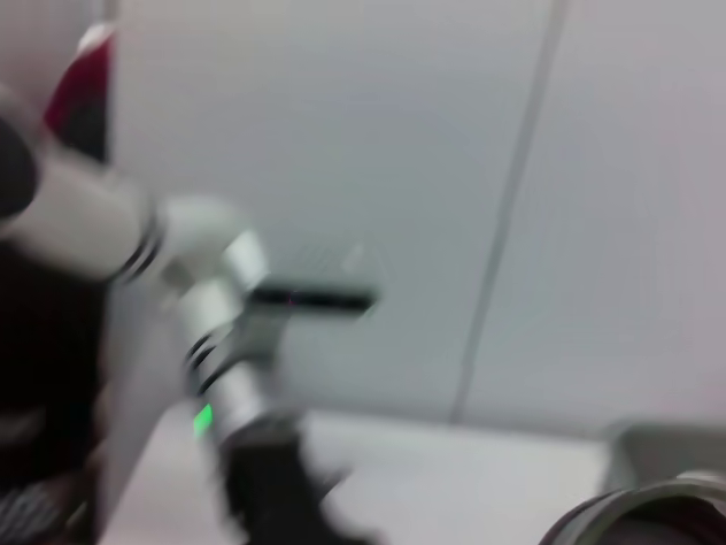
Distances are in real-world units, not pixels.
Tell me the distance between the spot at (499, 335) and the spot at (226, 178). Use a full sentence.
The real-world distance between the spot at (499, 335) and the spot at (226, 178) is approximately 0.329m.
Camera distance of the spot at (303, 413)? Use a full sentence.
The distance from the camera to the spot at (303, 413) comes out to 0.723m.
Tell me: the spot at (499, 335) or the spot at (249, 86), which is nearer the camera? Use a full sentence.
Of the spot at (499, 335) and the spot at (249, 86), the shallower in depth is the spot at (249, 86).
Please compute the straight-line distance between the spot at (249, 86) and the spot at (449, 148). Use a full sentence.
The segment joining the spot at (249, 86) and the spot at (449, 148) has a length of 0.196m.
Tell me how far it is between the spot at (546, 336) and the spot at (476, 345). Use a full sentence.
Measured in 3D, the distance from the spot at (546, 336) to the spot at (476, 345) is 0.075m.
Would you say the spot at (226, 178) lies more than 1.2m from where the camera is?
no
